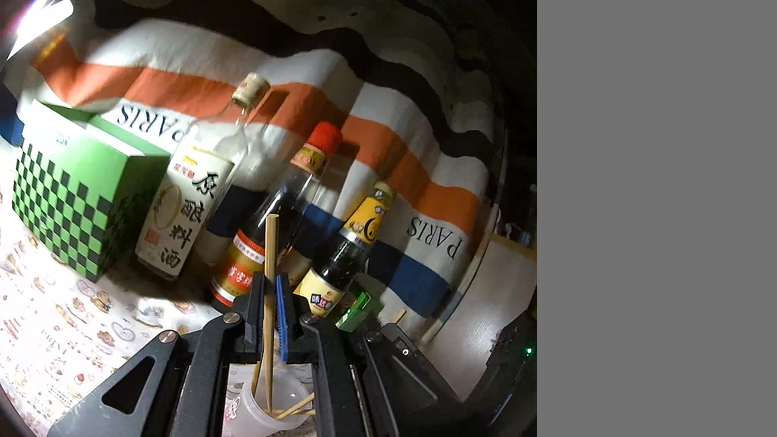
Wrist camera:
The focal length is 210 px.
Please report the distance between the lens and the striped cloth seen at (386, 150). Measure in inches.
Its depth is about 8.8 inches.

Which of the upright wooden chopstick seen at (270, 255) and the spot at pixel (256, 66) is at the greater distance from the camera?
The spot at pixel (256, 66), it's more distant.

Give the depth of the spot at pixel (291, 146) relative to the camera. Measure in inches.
Estimated at 8.6 inches.

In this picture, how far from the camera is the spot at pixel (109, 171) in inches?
Maybe 4.7 inches.

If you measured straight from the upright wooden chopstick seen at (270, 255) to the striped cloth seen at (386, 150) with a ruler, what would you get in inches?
I get 8.6 inches.

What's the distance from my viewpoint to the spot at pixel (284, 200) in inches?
Depth: 8.5 inches.

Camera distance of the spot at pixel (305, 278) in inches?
10.2 inches.

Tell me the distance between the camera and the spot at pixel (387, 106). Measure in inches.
It's about 8.3 inches away.

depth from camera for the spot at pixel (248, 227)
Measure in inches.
About 8.8 inches.

